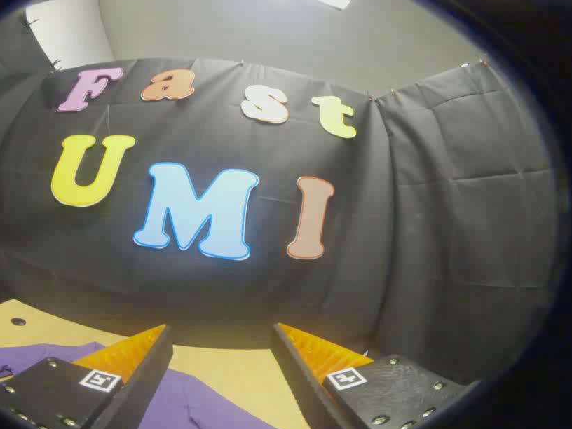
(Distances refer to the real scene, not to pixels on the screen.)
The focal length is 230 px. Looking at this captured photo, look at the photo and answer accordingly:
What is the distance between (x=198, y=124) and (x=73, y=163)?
1.588 ft

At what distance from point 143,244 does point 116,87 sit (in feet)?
2.58

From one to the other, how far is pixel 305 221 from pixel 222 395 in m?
0.61

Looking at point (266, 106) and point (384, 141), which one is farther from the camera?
point (384, 141)

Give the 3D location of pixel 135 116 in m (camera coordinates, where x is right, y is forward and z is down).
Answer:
(-0.524, 0.624, -0.437)

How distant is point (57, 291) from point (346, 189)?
1.12 meters

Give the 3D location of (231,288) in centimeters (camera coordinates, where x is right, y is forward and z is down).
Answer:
(-15.4, 62.2, 25.1)

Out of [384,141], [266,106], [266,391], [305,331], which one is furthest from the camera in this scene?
[384,141]

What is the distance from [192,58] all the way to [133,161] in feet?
2.33

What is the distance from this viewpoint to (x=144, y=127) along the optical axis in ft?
2.06

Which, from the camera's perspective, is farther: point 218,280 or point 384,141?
point 384,141

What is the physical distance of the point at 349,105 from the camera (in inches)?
37.42

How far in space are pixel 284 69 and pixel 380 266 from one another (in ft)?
3.69

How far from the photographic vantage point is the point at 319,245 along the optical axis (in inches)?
29.13

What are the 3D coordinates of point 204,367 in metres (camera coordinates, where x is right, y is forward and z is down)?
(-0.184, 0.440, 0.466)

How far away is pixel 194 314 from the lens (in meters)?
0.57

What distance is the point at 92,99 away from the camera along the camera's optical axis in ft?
1.82

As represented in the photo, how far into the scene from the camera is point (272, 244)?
2.247ft

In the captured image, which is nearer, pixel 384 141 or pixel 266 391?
pixel 266 391

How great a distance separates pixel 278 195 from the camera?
2.345 feet

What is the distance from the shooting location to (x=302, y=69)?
3.241 feet

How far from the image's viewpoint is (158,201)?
59.2 cm

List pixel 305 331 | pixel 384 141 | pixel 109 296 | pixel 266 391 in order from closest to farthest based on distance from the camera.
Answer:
pixel 266 391 → pixel 109 296 → pixel 305 331 → pixel 384 141
